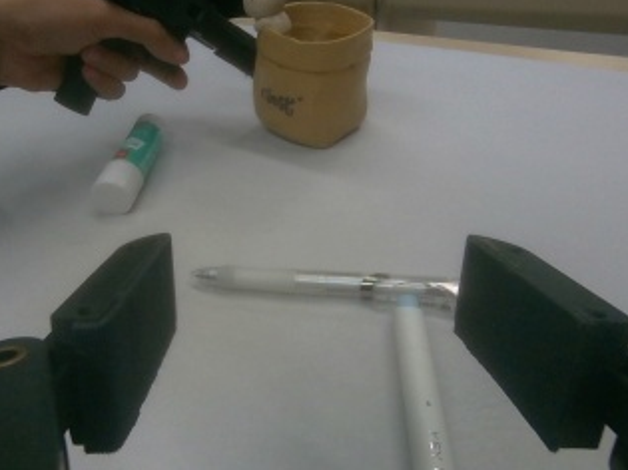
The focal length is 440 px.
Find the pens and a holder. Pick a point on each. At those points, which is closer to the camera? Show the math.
Pens: at (323, 281), depth ≈ 21.1 cm
Holder: at (314, 76), depth ≈ 28.0 cm
Comparison: 21.1 < 28.0
Closer to the camera: pens
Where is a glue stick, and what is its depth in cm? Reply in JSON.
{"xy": [128, 172], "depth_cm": 27.4}
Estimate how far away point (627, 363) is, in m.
0.065
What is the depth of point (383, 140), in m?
0.312
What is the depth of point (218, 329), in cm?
19.7
